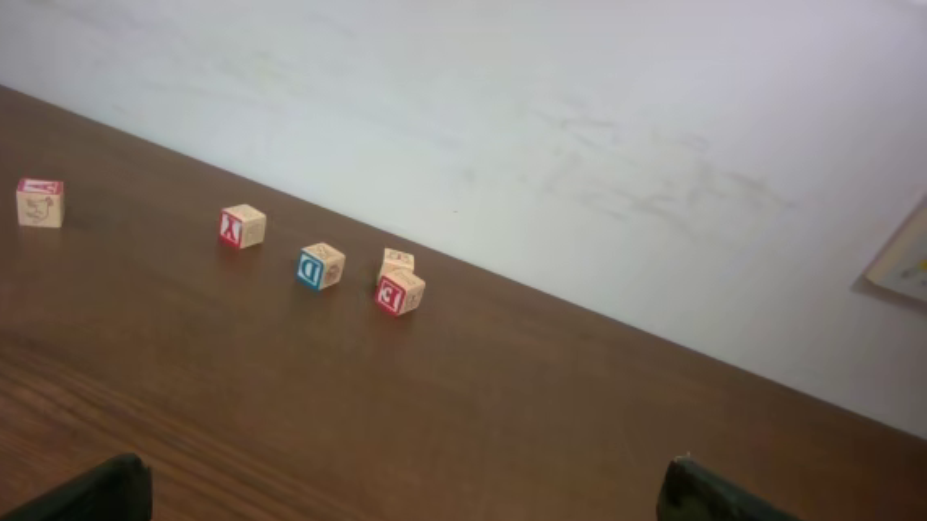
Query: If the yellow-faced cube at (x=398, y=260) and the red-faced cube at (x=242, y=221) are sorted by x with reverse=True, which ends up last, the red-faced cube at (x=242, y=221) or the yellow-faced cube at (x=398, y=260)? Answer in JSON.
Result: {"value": "the red-faced cube"}
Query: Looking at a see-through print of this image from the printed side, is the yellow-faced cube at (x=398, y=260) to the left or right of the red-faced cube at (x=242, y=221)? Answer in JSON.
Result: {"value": "right"}
